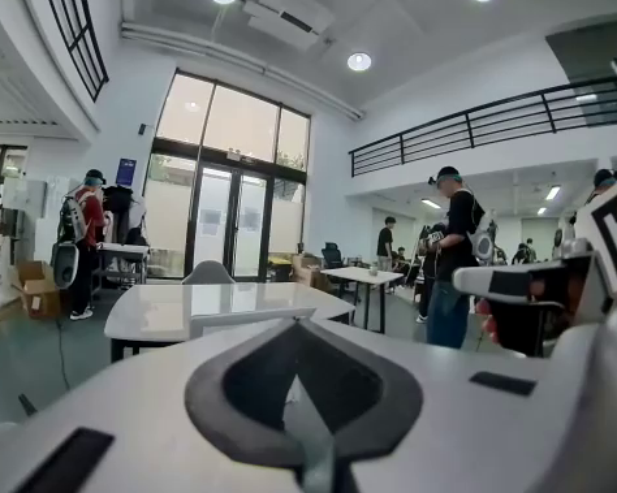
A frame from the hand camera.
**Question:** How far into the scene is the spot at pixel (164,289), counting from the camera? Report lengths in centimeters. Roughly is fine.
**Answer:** 100 cm

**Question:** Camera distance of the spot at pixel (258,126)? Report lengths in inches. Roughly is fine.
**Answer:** 159 in

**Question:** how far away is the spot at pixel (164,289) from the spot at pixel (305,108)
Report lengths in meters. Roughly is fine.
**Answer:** 5.38 m

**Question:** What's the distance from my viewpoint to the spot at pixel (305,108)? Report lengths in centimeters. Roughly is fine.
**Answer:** 453 cm

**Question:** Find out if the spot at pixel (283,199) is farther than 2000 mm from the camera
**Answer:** yes

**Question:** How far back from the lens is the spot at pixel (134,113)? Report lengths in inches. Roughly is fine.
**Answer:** 90 in

